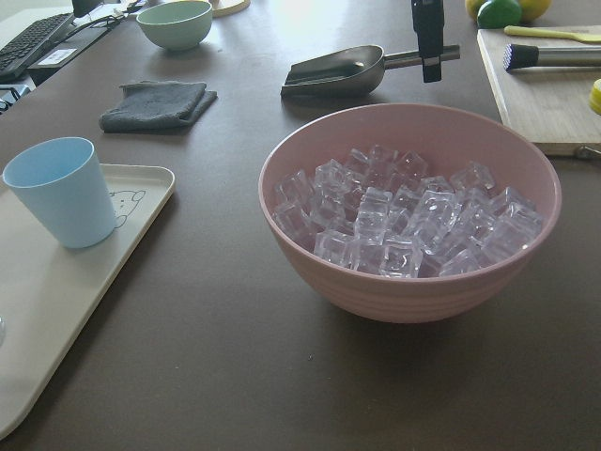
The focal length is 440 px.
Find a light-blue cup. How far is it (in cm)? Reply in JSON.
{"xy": [61, 190], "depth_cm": 36.4}
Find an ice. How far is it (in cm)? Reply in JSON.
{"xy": [405, 221], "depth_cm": 30.9}
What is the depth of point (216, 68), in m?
0.71
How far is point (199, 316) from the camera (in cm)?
35.0
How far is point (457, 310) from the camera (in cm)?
26.9
